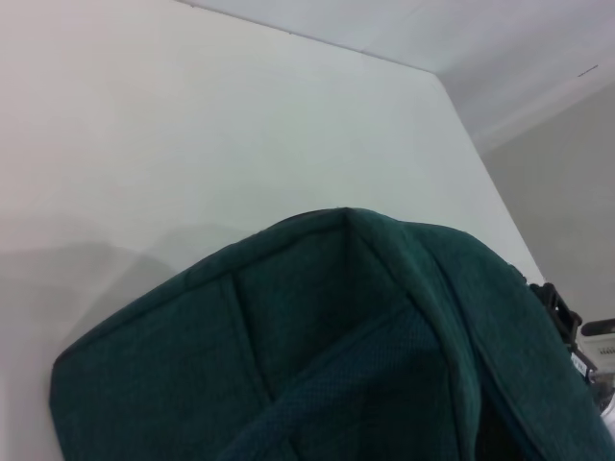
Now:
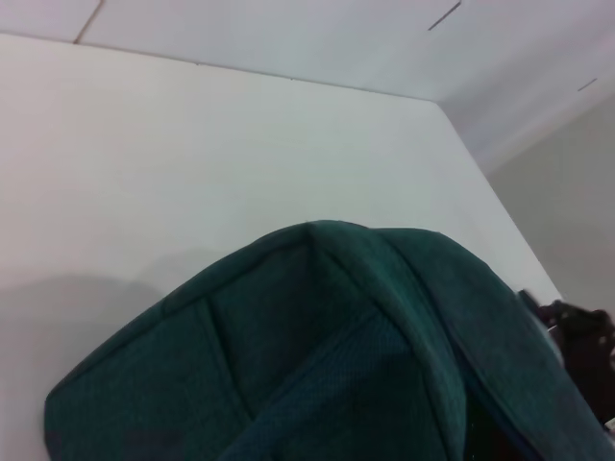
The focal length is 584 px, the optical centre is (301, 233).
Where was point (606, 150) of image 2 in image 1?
[600, 139]
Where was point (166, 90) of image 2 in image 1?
[158, 30]
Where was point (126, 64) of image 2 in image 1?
out of view
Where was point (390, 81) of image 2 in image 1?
[391, 46]
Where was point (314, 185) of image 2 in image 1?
[306, 145]
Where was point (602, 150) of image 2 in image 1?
[596, 139]
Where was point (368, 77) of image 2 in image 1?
[369, 39]
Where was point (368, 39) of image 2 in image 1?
out of view
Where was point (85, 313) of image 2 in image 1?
[58, 251]
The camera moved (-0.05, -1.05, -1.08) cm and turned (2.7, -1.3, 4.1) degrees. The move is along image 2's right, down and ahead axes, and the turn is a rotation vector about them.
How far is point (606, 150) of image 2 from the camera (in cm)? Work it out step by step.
Same point in image 1: (600, 139)
Lens distortion: small
Corrected for the turn = (600, 139) rotated by (-2.7, 1.3, -4.1) degrees = (608, 144)
Disparity in y = 144 - 150 = -6 px, too small to triangulate
Depth by eye ~ 153.9 cm
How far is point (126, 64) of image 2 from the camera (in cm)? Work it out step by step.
Same point in image 1: out of view, so can't triangulate
Depth by eye ~ 43.1 cm
